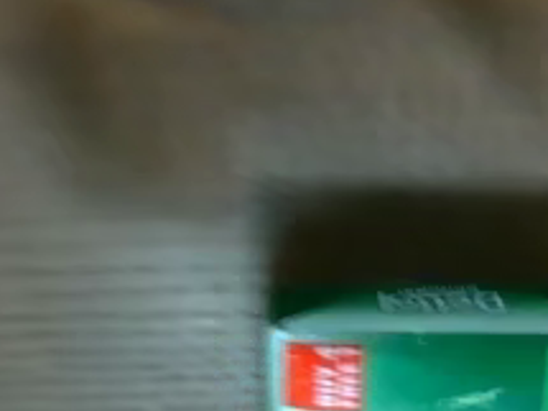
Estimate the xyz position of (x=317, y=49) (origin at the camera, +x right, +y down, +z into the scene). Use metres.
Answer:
(0.008, -0.025, 0.139)

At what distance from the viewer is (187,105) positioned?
0.465 ft

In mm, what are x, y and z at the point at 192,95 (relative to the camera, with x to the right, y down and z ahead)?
(-13, -17, 141)

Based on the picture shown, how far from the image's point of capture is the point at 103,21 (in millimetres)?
138

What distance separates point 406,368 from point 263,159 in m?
0.043

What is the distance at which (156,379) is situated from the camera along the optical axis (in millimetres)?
156

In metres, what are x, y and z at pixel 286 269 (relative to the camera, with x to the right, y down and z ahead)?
(0.003, 0.012, 0.149)

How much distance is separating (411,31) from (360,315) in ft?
0.154

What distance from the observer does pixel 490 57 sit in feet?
0.453

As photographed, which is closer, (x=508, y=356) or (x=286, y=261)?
(x=508, y=356)

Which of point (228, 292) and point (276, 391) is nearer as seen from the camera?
point (276, 391)

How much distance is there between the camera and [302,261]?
149mm

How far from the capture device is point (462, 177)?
0.144 meters

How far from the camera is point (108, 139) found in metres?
0.143

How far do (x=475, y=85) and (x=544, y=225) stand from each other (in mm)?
29

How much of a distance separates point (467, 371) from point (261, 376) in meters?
0.045

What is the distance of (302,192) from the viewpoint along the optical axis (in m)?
0.145

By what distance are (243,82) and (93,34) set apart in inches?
0.96

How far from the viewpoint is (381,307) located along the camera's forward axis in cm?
13.3

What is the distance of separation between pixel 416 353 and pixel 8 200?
0.073 metres
